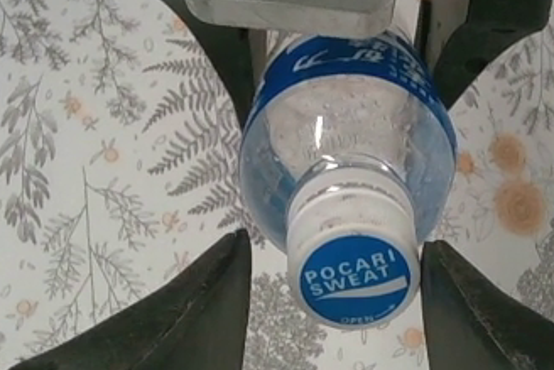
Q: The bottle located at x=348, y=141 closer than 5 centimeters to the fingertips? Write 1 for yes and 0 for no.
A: 1
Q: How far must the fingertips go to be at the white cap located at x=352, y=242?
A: 0.9 centimeters
